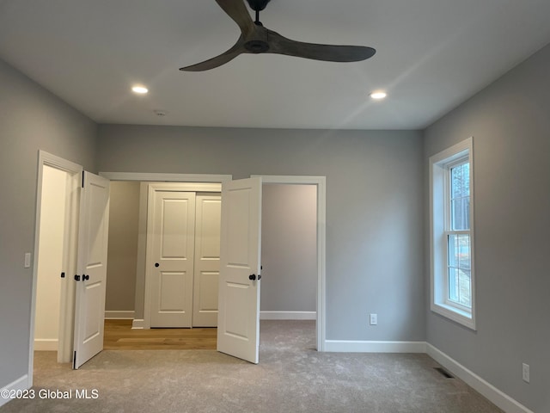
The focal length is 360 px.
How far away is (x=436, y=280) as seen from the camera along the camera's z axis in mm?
4055

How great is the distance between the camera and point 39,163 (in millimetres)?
3209

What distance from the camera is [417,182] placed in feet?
14.5

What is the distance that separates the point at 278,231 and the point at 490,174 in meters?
3.53

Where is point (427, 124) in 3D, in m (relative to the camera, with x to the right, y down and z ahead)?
(1.77, -0.95, 4.21)

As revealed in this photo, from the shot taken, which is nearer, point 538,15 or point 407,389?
point 538,15

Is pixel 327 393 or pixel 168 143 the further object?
pixel 168 143

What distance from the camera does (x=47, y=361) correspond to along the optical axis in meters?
3.78

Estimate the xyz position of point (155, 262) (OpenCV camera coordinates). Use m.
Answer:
(-1.76, 0.83, 5.35)

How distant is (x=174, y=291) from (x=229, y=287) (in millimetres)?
1575

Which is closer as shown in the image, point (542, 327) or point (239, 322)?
point (542, 327)

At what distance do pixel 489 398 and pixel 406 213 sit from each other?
2053 millimetres

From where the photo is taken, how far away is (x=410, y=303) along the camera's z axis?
432 centimetres

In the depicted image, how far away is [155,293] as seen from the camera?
532 cm

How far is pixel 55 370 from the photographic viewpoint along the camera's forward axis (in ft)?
11.6

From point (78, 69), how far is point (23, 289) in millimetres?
1880

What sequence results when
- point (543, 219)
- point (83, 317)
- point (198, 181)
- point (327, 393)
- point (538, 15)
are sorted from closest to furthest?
point (538, 15) < point (543, 219) < point (327, 393) < point (83, 317) < point (198, 181)

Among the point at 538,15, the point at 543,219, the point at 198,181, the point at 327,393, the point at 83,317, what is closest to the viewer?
the point at 538,15

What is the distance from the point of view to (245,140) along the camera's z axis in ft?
14.6

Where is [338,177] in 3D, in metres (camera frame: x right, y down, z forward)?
(0.77, -0.35, 4.43)

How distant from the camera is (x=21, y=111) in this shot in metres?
2.98

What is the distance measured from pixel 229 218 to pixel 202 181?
0.60 m

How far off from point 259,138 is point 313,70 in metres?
1.67
